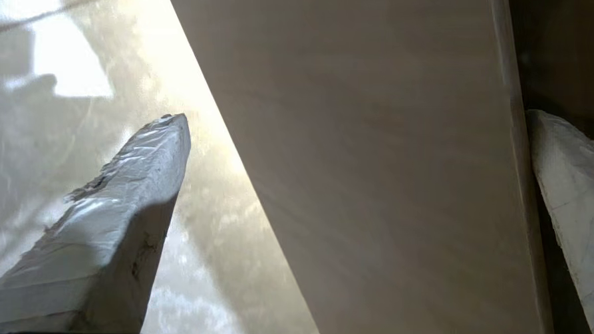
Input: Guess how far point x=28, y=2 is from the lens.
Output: around 0.408 metres
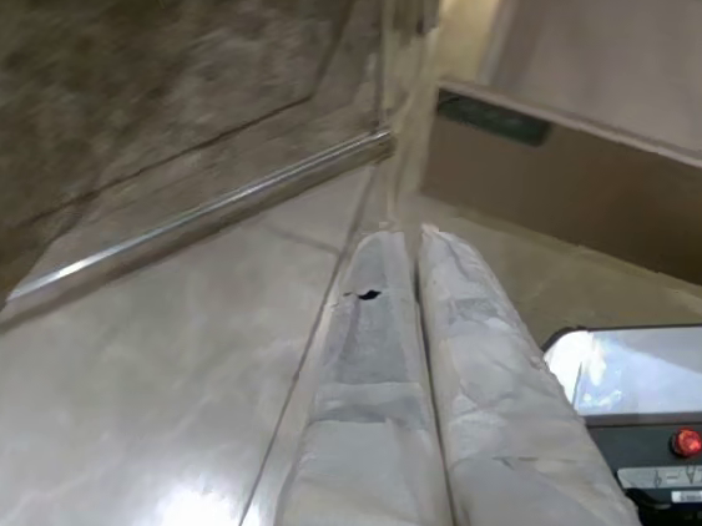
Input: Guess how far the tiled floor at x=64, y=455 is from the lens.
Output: around 0.946 metres
